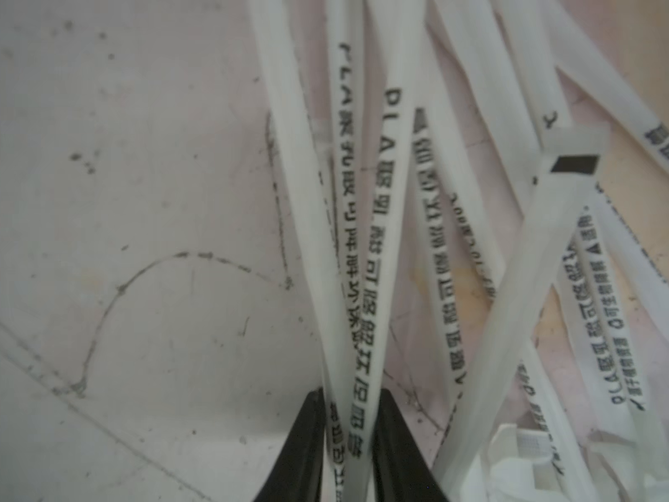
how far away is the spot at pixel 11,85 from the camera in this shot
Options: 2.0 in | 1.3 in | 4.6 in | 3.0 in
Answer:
3.0 in
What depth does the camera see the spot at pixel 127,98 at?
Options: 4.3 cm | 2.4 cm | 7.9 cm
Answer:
7.9 cm
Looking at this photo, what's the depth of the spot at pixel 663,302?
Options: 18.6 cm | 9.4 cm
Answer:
9.4 cm
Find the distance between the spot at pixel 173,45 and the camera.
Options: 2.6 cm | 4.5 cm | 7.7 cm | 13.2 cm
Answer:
7.7 cm
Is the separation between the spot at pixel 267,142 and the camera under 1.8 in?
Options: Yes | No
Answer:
No
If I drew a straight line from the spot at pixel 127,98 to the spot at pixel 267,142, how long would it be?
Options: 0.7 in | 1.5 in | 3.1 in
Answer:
1.5 in
